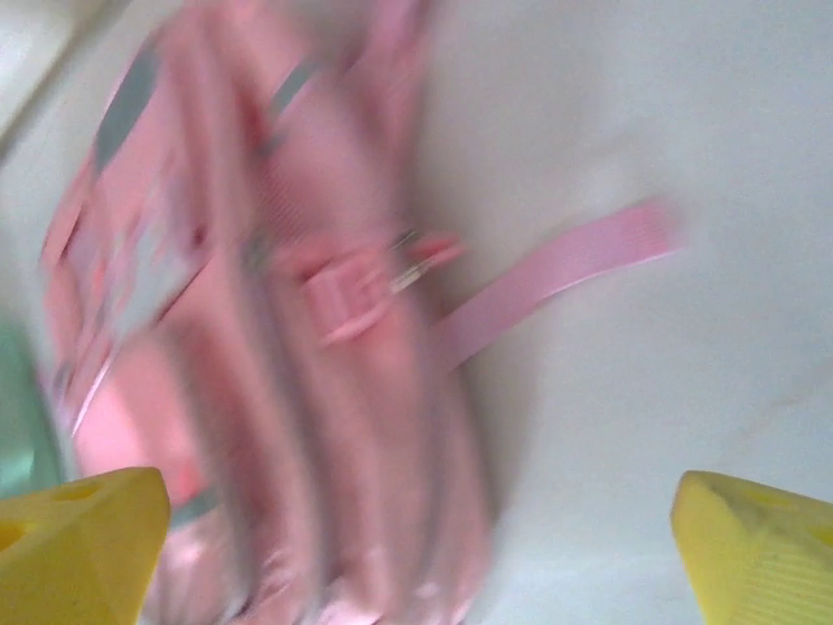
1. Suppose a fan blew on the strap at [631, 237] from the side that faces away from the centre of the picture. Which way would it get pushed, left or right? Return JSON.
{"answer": "left"}
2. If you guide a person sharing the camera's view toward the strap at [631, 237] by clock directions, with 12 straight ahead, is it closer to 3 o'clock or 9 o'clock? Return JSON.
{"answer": "3 o'clock"}
